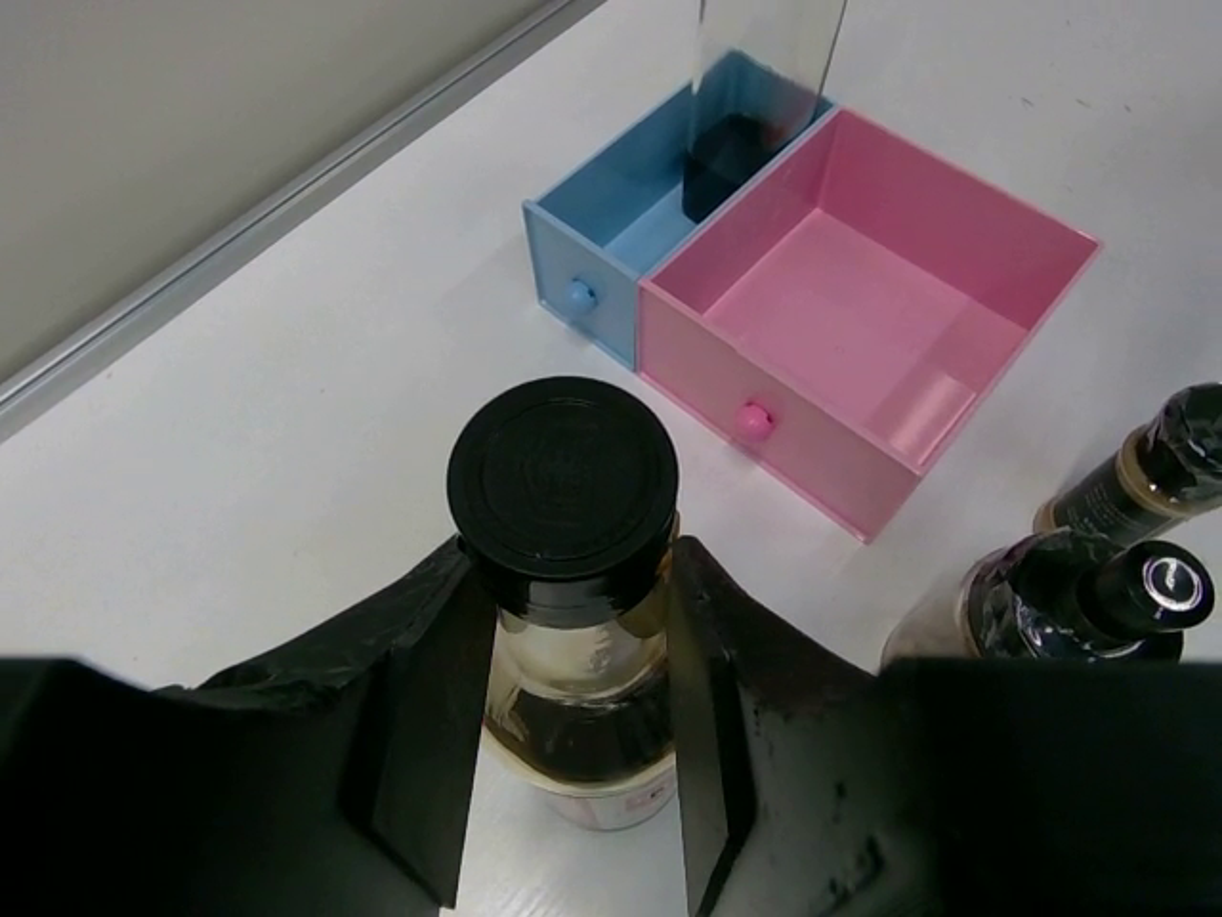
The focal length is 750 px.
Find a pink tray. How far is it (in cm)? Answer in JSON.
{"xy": [837, 319], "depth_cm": 41.7}
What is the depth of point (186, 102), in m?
0.42
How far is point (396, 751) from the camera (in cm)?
8.0
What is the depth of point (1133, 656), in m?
0.22
